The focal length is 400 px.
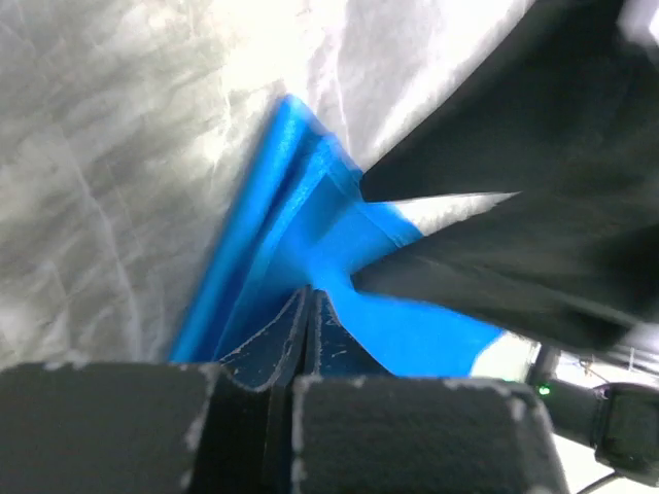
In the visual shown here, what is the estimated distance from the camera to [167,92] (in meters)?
0.105

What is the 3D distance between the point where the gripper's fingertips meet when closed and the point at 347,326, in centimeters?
3.6

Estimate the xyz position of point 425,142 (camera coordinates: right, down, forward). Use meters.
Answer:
(0.032, -0.035, 0.131)

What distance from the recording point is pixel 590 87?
110 mm

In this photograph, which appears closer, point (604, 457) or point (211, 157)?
point (211, 157)

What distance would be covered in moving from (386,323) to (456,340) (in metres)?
0.089

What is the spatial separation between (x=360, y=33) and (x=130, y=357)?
0.466ft

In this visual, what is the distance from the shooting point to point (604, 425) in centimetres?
41.2

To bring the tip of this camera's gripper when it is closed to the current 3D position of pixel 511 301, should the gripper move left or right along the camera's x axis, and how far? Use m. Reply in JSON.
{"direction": "right", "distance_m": 0.058}

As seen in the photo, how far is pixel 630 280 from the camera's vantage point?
0.097 metres

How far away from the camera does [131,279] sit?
0.105m

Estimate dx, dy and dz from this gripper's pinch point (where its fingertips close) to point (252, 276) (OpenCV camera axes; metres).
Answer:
(-0.019, -0.009, -0.017)

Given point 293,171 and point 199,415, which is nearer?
point 199,415

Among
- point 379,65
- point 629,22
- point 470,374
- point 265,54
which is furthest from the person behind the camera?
point 470,374

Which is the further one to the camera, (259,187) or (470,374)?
(470,374)

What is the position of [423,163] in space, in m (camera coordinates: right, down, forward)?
(0.033, -0.030, 0.138)

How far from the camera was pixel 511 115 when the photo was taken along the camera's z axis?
0.119 meters

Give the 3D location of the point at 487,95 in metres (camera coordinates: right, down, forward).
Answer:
(0.046, -0.044, 0.115)

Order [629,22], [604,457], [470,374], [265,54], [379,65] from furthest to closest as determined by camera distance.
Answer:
[604,457], [470,374], [379,65], [265,54], [629,22]

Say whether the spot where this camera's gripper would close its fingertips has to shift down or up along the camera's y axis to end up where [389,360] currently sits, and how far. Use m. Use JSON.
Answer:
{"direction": "down", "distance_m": 0.041}

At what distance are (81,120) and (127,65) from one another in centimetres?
1.8

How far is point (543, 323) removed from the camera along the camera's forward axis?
11.6 cm

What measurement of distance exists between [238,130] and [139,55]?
33 mm

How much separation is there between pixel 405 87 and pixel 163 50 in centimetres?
11.9

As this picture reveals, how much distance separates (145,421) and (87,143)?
8.3 cm

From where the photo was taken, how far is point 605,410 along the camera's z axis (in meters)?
0.418

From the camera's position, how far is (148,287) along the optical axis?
0.109m
